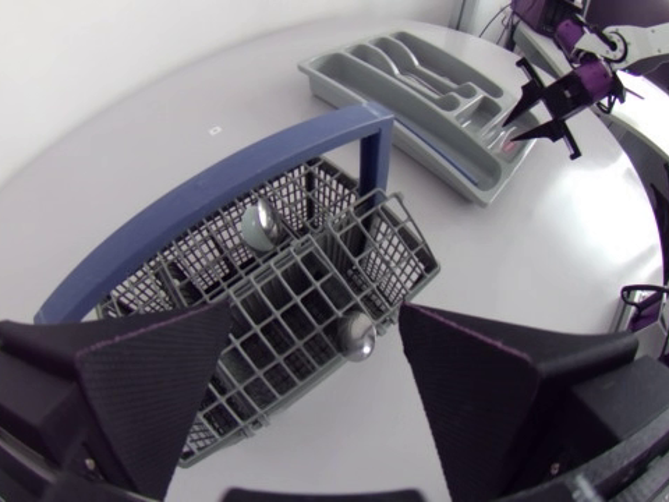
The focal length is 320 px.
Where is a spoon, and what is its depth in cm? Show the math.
Location: (357, 332)
Edges: (337, 336), (375, 336)
Apparent span = 375 - 337 = 38 px
Physical span ~ 2.0 cm
Depth = focal length * physical span / apparent span = 320 * 2.0 / 38 = 16.8 cm
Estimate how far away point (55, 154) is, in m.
0.450
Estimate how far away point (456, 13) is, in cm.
70.8
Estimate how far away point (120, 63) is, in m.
0.481
